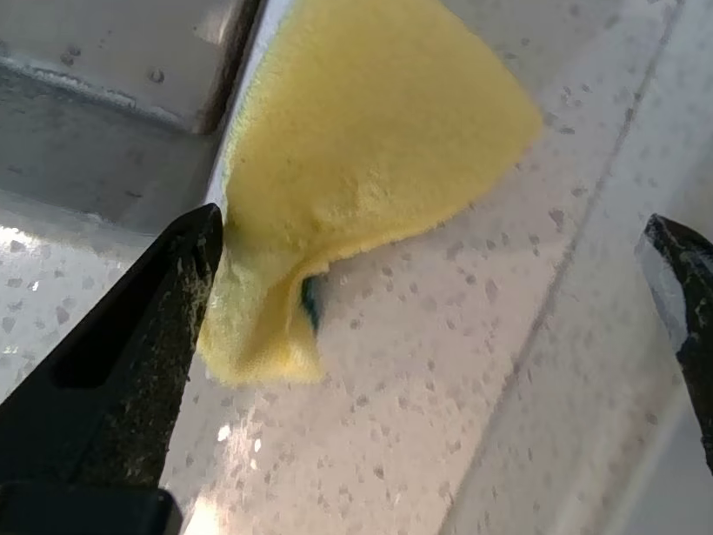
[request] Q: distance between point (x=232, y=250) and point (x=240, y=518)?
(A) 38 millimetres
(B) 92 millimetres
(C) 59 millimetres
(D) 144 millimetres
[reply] B
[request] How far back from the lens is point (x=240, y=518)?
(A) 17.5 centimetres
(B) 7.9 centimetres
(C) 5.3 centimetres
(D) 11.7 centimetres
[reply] A
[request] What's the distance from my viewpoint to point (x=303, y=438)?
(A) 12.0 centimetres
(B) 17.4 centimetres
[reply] B
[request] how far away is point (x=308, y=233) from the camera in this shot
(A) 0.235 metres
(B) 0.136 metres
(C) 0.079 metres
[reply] B
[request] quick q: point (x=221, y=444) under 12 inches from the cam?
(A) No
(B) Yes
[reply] B
